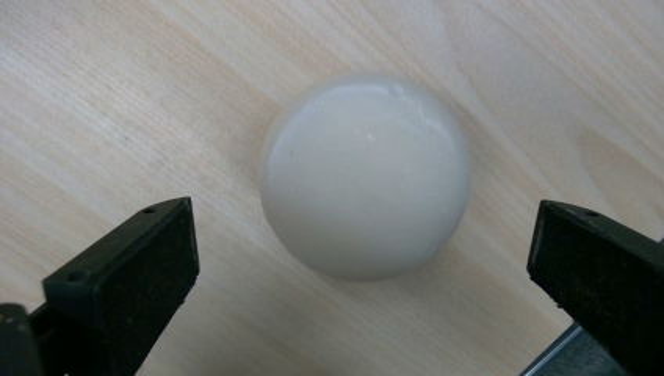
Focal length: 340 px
| the surface at <238, 246> depth | 0.142 m. |
| larger camera distance the surface at <440, 298> or the surface at <528, 21> | The surface at <440, 298>. |
| the surface at <35, 290>–the surface at <528, 21> distance | 0.228 m. |
| range to the surface at <35, 290> | 0.147 m. |
